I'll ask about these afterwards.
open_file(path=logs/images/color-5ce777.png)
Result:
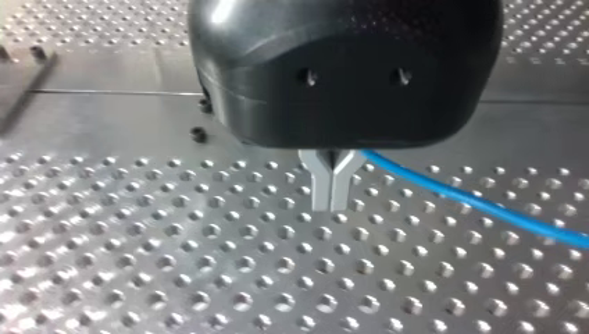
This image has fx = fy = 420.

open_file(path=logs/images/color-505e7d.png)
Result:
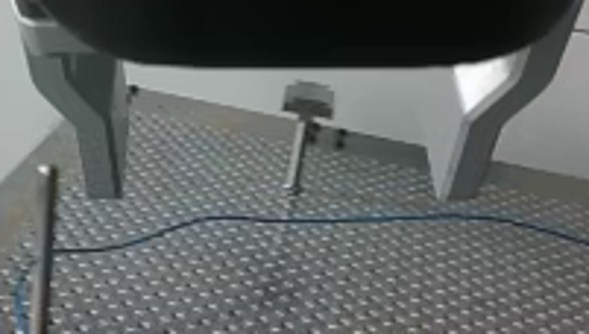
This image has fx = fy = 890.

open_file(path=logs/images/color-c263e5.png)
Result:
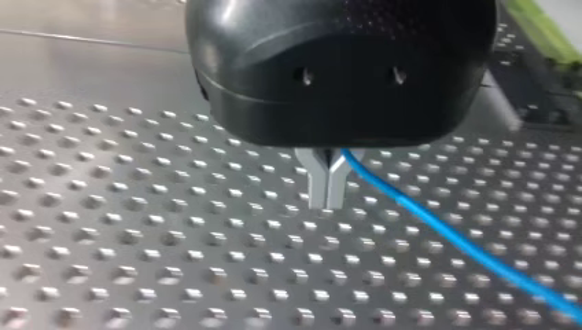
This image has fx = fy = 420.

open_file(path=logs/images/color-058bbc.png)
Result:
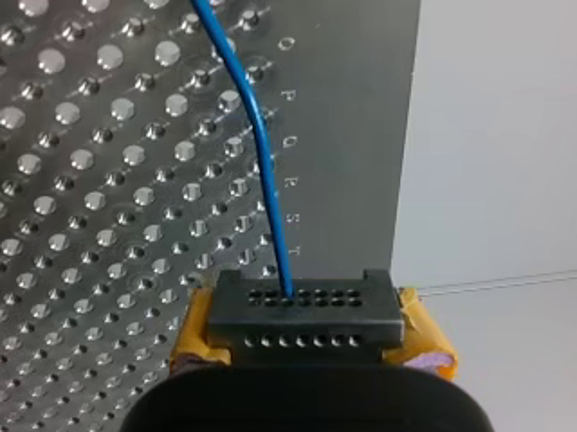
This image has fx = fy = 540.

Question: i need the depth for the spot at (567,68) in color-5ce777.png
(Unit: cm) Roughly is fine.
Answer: 34 cm

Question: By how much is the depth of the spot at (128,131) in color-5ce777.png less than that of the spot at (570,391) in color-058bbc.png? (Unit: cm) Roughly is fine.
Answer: 66 cm

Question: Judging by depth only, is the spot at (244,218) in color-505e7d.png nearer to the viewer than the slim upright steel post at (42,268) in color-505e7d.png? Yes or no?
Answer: no

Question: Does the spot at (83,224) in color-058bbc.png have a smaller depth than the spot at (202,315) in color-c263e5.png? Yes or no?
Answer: no

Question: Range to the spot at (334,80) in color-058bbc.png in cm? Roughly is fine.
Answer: 21 cm

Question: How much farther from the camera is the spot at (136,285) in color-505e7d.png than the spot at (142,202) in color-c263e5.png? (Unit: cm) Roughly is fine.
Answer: 46 cm

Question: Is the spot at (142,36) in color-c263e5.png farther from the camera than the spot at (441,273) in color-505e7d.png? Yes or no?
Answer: no

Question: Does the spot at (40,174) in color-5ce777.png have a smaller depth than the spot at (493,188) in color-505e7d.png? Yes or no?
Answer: yes

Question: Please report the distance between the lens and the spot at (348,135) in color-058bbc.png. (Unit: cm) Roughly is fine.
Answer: 23 cm

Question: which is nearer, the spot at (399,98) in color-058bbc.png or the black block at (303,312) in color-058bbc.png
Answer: the black block at (303,312) in color-058bbc.png

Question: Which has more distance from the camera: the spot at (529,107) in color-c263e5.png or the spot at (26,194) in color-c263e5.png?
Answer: the spot at (529,107) in color-c263e5.png

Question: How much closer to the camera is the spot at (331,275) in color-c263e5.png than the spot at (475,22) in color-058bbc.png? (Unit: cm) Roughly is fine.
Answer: 41 cm

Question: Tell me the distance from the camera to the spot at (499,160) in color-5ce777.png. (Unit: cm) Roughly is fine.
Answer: 27 cm

